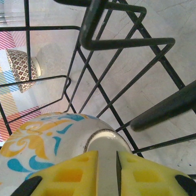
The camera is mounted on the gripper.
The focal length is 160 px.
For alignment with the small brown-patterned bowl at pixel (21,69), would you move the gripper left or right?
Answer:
left
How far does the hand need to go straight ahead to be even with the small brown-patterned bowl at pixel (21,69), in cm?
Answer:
30.4 cm
